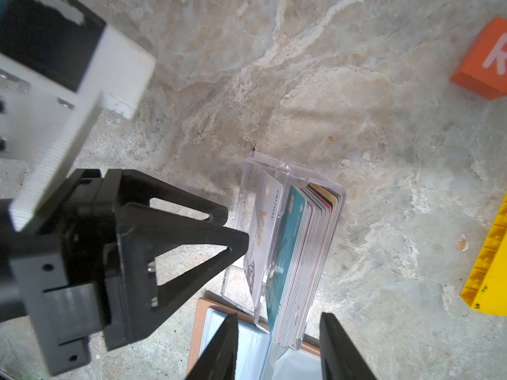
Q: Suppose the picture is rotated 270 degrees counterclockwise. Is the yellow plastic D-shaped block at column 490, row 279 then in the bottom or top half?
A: bottom
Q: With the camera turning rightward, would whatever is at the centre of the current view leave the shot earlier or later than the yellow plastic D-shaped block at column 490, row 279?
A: earlier
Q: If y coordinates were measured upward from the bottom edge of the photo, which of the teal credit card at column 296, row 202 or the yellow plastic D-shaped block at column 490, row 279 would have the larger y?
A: the teal credit card
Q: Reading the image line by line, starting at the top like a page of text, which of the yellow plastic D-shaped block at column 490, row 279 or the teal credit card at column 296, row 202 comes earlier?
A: the teal credit card
